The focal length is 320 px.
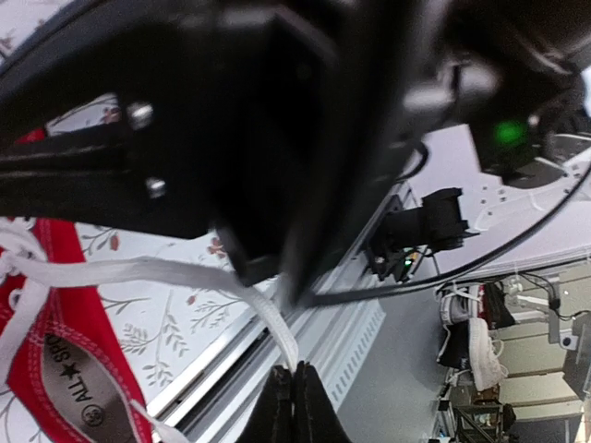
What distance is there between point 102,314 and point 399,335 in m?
0.458

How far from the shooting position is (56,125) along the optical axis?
0.160 metres

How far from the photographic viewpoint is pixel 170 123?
0.169 feet

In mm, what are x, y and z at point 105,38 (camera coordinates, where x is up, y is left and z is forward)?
(26, 27, 35)

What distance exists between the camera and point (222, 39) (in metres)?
0.041

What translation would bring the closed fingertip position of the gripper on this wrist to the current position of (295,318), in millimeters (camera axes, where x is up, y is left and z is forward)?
(-48, -3, 205)

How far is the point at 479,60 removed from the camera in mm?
91

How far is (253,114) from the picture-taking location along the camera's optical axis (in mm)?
55

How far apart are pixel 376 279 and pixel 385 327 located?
76 mm

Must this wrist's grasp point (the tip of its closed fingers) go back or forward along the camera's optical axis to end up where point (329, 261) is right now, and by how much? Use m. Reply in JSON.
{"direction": "back", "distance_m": 0.023}

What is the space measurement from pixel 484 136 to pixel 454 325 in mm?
692

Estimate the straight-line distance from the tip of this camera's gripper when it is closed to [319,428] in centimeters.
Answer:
3.5

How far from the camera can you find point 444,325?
2.251 ft

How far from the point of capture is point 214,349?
220 mm

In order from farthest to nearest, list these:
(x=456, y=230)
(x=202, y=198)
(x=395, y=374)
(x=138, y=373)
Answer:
(x=395, y=374) → (x=456, y=230) → (x=138, y=373) → (x=202, y=198)

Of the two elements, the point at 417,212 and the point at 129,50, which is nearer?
the point at 129,50

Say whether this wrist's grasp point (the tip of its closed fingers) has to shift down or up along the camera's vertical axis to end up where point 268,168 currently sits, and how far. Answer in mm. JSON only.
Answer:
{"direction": "up", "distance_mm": 61}

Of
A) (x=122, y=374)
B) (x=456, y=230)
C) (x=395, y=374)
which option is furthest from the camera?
(x=395, y=374)

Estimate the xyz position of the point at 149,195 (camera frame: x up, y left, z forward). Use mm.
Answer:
(5, 33, 68)

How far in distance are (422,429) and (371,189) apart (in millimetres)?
668

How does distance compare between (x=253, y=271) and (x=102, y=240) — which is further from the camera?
(x=102, y=240)

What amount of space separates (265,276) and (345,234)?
25mm

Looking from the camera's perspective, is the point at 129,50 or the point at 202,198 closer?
the point at 129,50

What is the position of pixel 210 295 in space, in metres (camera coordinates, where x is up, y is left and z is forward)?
(-0.060, 0.063, 0.230)

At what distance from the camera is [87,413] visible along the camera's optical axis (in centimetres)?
12.2

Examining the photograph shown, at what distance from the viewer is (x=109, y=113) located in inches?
7.56

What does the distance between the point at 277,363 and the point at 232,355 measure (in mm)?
56
